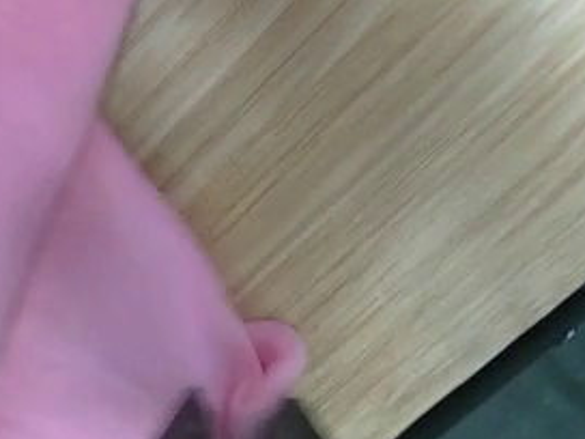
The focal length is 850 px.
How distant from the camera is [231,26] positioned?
13.3 cm

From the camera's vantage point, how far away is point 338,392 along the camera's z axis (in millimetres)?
149

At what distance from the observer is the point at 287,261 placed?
14.3 centimetres

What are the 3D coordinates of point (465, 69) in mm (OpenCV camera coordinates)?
(27, -23, 135)

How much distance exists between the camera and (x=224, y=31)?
133 millimetres

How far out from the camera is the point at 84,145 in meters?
0.132

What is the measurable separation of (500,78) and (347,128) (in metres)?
0.025

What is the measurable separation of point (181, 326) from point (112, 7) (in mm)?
51

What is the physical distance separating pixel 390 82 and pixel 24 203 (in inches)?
2.36

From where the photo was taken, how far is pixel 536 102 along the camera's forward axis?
0.137 meters

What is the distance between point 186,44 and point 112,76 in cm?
1.2

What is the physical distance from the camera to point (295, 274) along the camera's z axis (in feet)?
0.470

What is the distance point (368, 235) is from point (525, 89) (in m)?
0.034

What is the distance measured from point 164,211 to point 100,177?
12 millimetres

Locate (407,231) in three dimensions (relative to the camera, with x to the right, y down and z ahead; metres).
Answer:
(0.019, 0.002, 0.142)

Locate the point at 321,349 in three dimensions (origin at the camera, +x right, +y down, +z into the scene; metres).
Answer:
(0.005, 0.023, 0.147)

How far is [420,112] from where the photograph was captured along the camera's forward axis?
137mm

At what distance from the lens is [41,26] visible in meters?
0.125
